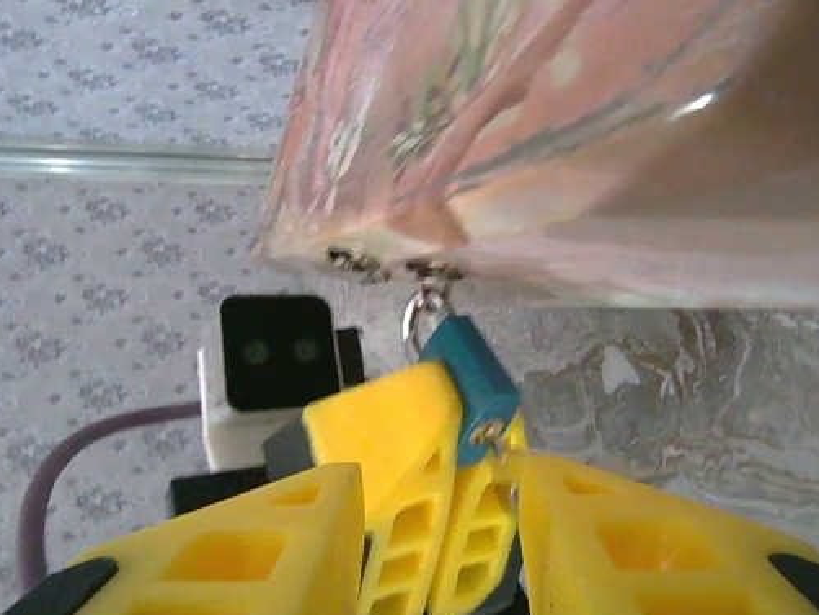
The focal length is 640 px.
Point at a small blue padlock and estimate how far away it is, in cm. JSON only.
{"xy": [455, 345], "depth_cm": 14.2}
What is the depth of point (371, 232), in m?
0.12
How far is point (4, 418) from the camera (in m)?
0.67
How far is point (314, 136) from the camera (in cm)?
19.3
